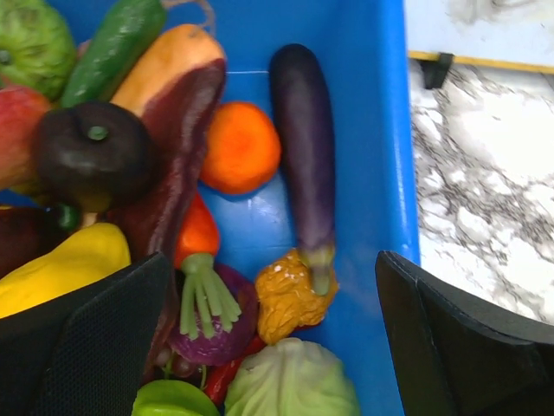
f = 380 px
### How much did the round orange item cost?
The photo can't show its price.

### Between the surface at [28, 297] and the tub at [387, 130], how far is it? Give it in centimetres.
20.6 cm

### camera to the surface at [264, 398] distance pls
Give it in centimetres.
24.8 cm

### If you measured straight from the surface at [422, 309] to the surface at [37, 236] with a ruler, what would you get? Give it in centimetres.
21.0 cm

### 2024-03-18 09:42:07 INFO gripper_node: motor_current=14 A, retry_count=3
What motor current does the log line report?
The log line reports a motor current of 14 A.

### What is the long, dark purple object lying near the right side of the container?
It is an eggplant.

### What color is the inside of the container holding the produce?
Blue

### From the camera's point of view, is the tub at [387, 130] or the surface at [471, 196] farther away?
the surface at [471, 196]

